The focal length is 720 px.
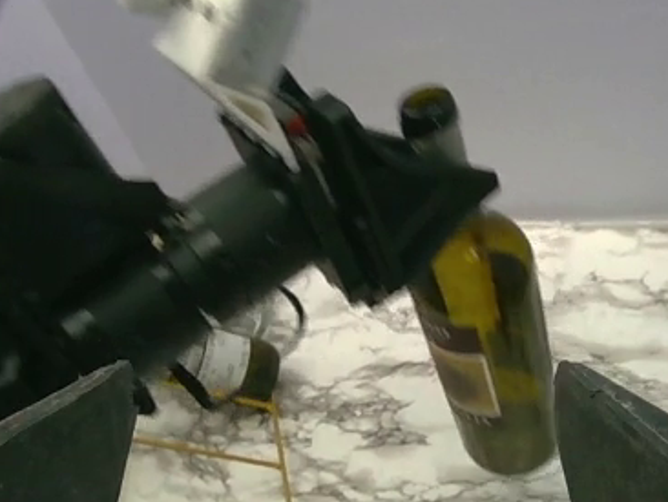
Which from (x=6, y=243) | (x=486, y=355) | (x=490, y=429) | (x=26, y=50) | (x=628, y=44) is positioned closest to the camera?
(x=6, y=243)

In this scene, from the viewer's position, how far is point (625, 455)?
0.102 m

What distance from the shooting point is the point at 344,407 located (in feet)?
2.386

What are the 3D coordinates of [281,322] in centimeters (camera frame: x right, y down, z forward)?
(-6.3, 8.8, 87.8)

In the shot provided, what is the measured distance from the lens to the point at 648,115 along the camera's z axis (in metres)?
0.726

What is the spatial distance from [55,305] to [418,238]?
0.159 meters

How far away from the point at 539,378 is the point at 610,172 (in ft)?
1.433

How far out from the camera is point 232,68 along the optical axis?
0.251 m

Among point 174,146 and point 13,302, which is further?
point 174,146

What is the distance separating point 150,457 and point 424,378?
31.0 centimetres

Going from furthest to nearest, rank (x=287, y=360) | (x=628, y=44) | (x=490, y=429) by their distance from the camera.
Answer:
1. (x=287, y=360)
2. (x=628, y=44)
3. (x=490, y=429)

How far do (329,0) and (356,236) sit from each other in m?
0.576

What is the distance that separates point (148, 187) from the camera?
0.946ft

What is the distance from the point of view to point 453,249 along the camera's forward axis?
37.1 cm

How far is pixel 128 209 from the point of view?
27.6 cm

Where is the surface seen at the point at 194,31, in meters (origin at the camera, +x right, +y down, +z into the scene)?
(-0.047, -0.075, 0.251)

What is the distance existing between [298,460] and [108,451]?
580 millimetres

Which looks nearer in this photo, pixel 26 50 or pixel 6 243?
pixel 6 243

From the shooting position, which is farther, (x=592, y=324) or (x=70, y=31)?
(x=70, y=31)

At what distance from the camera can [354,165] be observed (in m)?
0.292

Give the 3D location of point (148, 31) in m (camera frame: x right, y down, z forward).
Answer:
(-0.241, -0.286, 0.962)

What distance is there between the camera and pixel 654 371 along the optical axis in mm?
620

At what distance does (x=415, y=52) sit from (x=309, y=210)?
22.19 inches
